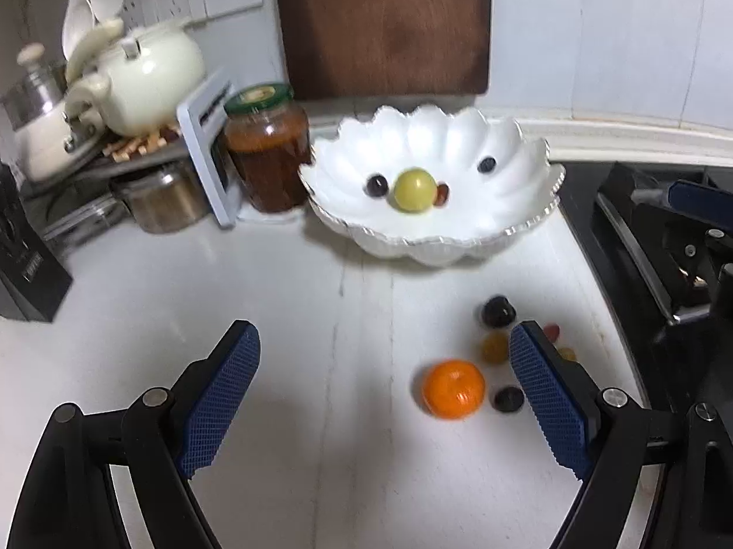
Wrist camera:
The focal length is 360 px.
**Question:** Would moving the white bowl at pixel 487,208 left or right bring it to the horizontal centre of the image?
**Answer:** left

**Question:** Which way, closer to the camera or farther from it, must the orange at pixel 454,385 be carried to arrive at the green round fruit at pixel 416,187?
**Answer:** farther

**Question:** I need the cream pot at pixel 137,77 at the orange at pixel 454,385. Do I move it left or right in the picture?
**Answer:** right

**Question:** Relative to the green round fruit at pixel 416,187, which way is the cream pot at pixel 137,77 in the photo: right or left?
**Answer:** left

